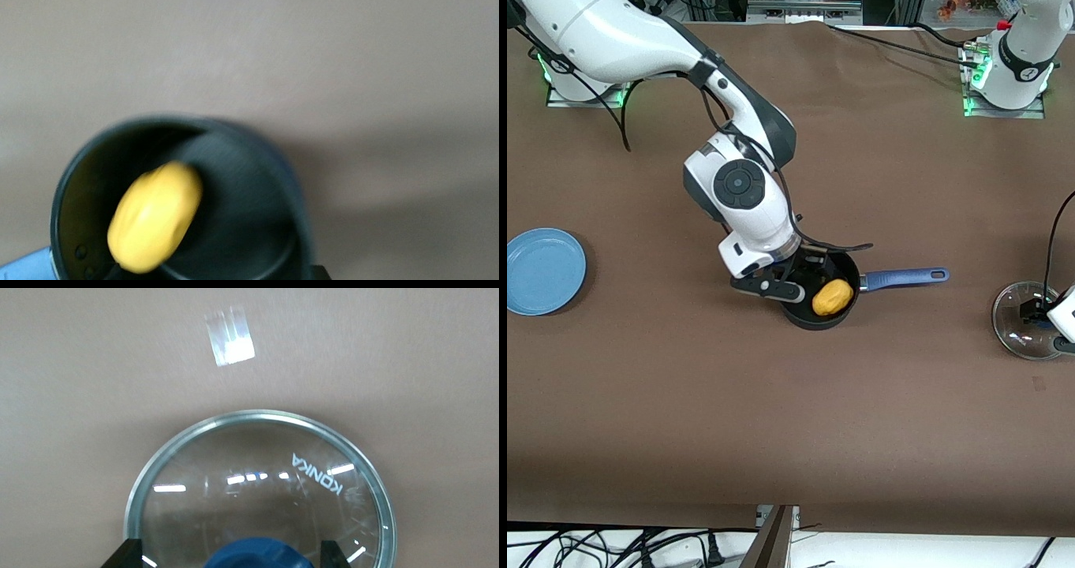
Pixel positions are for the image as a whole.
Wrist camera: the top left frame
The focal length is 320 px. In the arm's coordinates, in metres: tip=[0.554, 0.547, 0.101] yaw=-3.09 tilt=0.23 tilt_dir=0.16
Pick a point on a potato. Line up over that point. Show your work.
Potato: at (154, 216)
Where the gripper would land: (246, 220)
Offset right in the image ~ -0.051 m
Offset up in the image ~ 0.016 m
Image right, in the arm's axes = (cos(yaw), sin(yaw)) = (cos(-3.09), sin(-3.09)) = (-0.999, -0.052)
Image up, in the arm's axes = (-sin(yaw), cos(yaw)) = (0.052, -0.999)
Move = offset right * image right + offset up * image up = -0.051 * (-0.999, -0.052) + 0.016 * (0.052, -0.999) = (0.052, -0.013) m
Target = tip + move = (0.554, 0.547) + (0.052, -0.013) = (0.606, 0.534) m
Length of the move = sqrt(0.052**2 + (-0.013)**2) = 0.054 m
Lined up before moving (within 0.02 m)? 0.054 >= 0.02, so no
